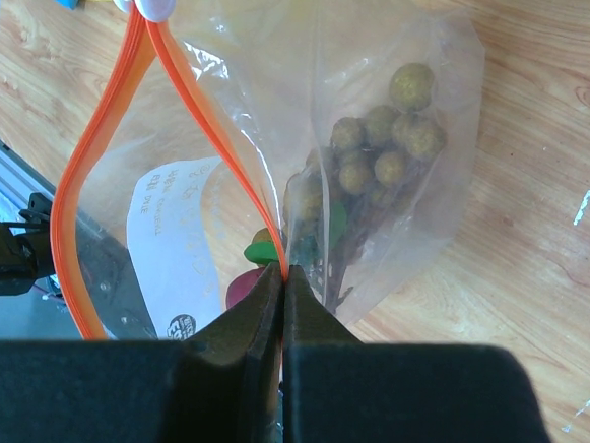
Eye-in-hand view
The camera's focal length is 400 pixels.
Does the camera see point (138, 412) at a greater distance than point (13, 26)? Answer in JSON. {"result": false}
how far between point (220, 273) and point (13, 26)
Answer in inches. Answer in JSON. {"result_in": 17.8}
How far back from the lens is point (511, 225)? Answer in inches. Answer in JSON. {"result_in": 11.4}
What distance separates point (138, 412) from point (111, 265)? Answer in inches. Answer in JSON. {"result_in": 21.1}
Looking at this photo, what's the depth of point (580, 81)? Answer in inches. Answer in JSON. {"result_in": 10.0}
